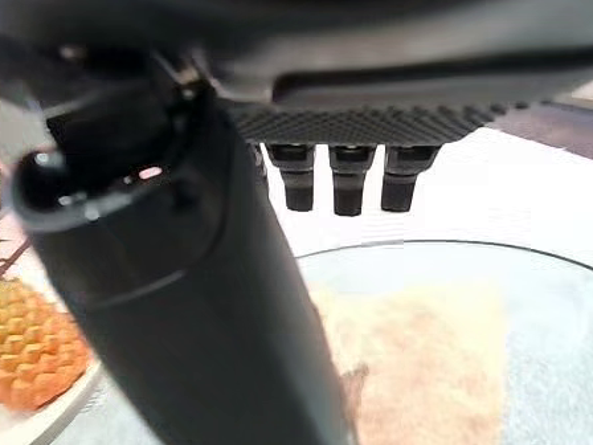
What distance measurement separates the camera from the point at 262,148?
0.466ft

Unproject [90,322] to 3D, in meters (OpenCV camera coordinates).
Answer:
(-0.032, 0.016, 0.063)

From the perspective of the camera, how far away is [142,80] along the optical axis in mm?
56

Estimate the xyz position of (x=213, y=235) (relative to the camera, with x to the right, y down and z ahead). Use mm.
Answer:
(-13, 2, 64)

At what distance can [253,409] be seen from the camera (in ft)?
0.275

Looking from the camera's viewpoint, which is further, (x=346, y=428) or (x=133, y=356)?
(x=346, y=428)

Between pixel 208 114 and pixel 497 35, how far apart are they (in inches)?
1.68

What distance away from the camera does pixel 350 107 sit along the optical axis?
0.067 meters

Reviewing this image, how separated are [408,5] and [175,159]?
38mm

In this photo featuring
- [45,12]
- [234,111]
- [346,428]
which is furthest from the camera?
[346,428]

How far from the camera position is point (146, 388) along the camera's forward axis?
7.3 cm

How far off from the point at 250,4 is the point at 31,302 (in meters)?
0.415

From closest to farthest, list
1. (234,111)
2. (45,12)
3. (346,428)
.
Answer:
(45,12)
(234,111)
(346,428)

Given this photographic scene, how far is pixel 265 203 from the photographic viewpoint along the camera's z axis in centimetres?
7.1

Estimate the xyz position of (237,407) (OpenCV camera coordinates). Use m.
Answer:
(-0.012, 0.038, 0.082)

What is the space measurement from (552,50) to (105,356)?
0.273 feet

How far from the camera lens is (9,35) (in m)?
0.050

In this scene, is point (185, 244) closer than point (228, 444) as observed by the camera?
Yes

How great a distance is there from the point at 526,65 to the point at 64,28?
0.061m

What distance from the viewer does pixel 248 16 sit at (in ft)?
0.169

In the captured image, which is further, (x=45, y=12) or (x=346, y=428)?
(x=346, y=428)

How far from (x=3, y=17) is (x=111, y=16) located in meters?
0.012

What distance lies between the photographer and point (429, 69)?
0.058 meters
